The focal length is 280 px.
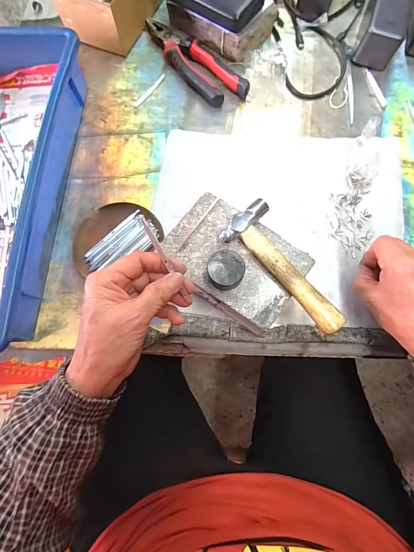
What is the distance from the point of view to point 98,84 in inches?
17.71

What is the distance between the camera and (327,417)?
0.387m

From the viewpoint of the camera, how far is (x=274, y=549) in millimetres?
217

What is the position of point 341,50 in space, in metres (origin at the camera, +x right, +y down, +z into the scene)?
(0.211, -0.354, 0.447)

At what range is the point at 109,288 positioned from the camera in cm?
23.4

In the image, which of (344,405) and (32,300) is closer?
(32,300)

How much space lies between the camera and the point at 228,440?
0.806m

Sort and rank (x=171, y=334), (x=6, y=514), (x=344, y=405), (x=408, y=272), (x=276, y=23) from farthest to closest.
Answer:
(x=276, y=23)
(x=344, y=405)
(x=171, y=334)
(x=408, y=272)
(x=6, y=514)

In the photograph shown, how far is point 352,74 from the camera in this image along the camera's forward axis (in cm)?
44.0

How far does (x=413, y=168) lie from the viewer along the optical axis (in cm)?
39.3

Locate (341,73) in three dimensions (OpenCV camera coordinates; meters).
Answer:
(0.208, -0.314, 0.440)

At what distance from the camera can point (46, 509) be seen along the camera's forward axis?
22.6cm

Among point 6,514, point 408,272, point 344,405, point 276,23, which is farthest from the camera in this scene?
point 276,23

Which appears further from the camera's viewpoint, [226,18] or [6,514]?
[226,18]

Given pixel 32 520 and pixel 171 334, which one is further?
pixel 171 334

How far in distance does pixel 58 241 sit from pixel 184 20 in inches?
15.72

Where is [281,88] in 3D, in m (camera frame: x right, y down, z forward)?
(0.112, -0.285, 0.431)

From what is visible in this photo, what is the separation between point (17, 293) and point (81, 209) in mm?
151

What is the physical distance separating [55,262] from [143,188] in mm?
156

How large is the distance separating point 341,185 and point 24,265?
41.0cm

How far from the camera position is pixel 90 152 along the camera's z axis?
0.422 metres

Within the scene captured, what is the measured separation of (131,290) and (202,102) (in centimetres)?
33.4

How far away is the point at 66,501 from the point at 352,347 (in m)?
0.322
